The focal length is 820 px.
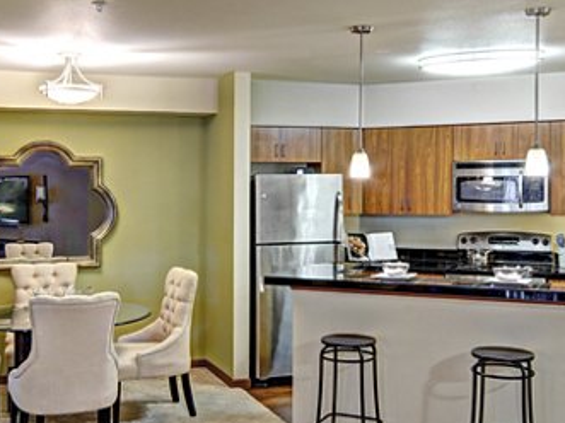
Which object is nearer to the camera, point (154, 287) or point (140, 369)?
point (140, 369)

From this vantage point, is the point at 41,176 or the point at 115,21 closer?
the point at 115,21

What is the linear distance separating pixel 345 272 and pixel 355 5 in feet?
5.49

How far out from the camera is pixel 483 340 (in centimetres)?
414

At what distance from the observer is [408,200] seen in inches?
270

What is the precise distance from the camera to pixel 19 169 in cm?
664

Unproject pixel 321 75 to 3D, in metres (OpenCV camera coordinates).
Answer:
(0.31, -1.06, 6.48)

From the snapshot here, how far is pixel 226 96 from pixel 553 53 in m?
2.46

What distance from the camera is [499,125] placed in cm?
656

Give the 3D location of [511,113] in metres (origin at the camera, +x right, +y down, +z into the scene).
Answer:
(1.82, -0.78, 6.54)

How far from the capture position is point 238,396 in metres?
6.02

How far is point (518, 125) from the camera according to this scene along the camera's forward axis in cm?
650

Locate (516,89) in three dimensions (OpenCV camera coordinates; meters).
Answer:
(1.85, -0.96, 6.51)

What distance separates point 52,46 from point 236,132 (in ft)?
5.24

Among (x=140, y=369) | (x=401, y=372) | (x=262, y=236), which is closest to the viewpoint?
(x=401, y=372)

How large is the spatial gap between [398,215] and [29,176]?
3.10 m

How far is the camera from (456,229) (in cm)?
707

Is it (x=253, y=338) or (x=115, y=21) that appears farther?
(x=253, y=338)

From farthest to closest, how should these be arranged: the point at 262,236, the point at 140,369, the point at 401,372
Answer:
the point at 262,236, the point at 140,369, the point at 401,372

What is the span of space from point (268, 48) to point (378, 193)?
2.03 m

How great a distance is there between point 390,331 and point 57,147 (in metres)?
3.53

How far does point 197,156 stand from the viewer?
23.4 ft

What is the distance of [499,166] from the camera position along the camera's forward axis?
6547 millimetres
